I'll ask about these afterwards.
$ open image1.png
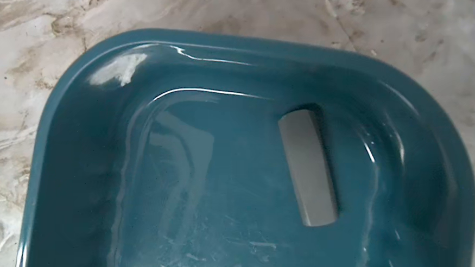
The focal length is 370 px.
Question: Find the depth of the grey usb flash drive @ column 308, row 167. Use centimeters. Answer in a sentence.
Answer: In this image, the depth of the grey usb flash drive @ column 308, row 167 is roughly 18.3 centimetres.

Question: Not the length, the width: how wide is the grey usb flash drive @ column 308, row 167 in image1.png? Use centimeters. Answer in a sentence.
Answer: The estimated width of the grey usb flash drive @ column 308, row 167 in image1.png is 1.9 centimetres.

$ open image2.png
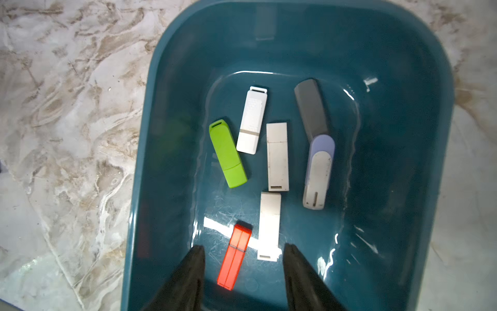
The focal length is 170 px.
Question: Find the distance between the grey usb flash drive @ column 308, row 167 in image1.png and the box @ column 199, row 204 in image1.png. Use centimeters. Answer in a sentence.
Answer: The real-world distance between the grey usb flash drive @ column 308, row 167 in image1.png and the box @ column 199, row 204 in image1.png is approximately 6.1 centimetres.

